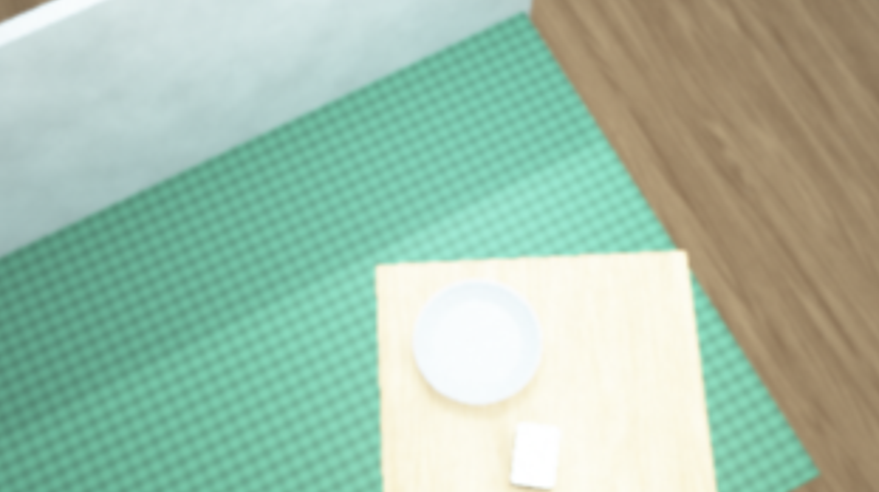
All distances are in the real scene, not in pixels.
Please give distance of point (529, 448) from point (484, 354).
Around 13.7 cm.
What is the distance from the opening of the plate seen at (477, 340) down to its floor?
Around 1.5 cm.
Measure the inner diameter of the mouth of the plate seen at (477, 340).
Around 15.1 cm.
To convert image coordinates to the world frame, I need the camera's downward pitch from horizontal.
Around 69°.
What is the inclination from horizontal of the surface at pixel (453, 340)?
Around 0°.
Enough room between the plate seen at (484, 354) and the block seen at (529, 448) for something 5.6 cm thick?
No.
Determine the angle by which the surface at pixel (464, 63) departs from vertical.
Around 90°.
